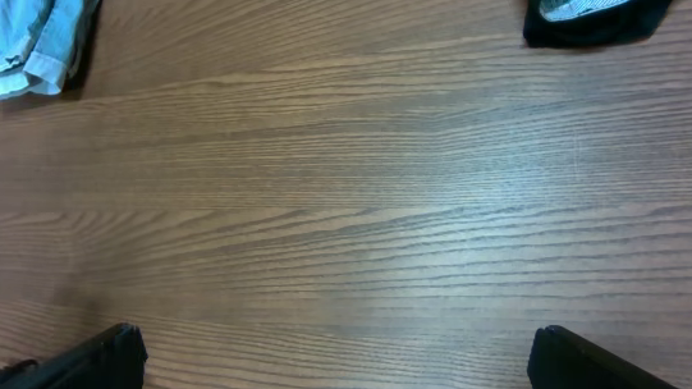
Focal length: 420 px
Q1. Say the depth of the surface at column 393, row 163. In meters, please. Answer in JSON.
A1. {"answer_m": 0.397}

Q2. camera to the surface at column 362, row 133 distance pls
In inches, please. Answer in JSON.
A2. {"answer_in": 16.3}

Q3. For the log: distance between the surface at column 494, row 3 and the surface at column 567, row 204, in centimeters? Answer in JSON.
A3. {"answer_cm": 19.9}

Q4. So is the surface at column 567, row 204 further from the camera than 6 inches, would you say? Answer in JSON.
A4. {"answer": true}

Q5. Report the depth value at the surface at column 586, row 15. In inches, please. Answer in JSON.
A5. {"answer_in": 13.0}

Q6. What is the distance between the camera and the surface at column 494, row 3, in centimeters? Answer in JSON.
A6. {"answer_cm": 39.1}

